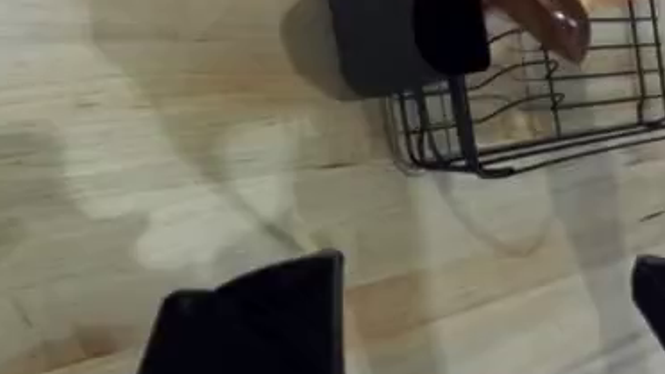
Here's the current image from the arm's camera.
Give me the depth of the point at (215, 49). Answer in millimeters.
The depth is 436 millimeters.
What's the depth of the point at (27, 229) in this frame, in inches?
That's 14 inches.
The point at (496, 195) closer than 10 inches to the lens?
No
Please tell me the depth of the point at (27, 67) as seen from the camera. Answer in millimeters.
About 372 millimeters.
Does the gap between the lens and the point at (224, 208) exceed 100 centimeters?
No
